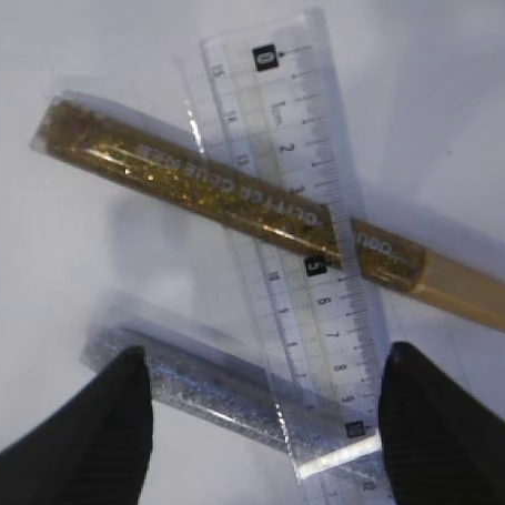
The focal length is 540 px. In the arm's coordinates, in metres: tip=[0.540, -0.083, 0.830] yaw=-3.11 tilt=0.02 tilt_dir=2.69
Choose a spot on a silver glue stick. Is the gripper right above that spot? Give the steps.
Silver glue stick: at (213, 389)
Going straight down, the gripper lands at: (260, 283)
Error right in the picture ≈ -0.013 m
Error up in the picture ≈ -0.029 m
Picture right, in the arm's axes = (cos(yaw), sin(yaw)) = (cos(-3.11), sin(-3.11)) = (-1.000, -0.032)
Picture up, in the arm's axes = (-sin(yaw), cos(yaw)) = (0.032, -1.000)
Move = error right × picture right + error up × picture up = -0.013 × (-1.000, -0.032) + (-0.029) × (0.032, -1.000) = (0.012, 0.029) m
New position = tip + move = (0.540, -0.083) + (0.012, 0.029) = (0.552, -0.054) m
Length of the move = √(0.012² + 0.029²) = 0.031 m
Lined up (within 0.02 m)? 0.031 ≥ 0.02, so no
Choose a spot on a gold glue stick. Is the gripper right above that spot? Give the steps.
Gold glue stick: at (246, 212)
Going straight down, the gripper lands at: (260, 283)
Error right in the picture ≈ -0.003 m
Error up in the picture ≈ 0.024 m
Picture right, in the arm's axes = (cos(yaw), sin(yaw)) = (cos(-3.11), sin(-3.11)) = (-1.000, -0.032)
Picture up, in the arm's axes = (-sin(yaw), cos(yaw)) = (0.032, -1.000)
Move = error right × picture right + error up × picture up = -0.003 × (-1.000, -0.032) + 0.024 × (0.032, -1.000) = (0.004, -0.024) m
New position = tip + move = (0.540, -0.083) + (0.004, -0.024) = (0.544, -0.107) m
Length of the move = √(0.004² + (-0.024)²) = 0.024 m
Lined up (within 0.02 m)? 0.024 ≥ 0.02, so no
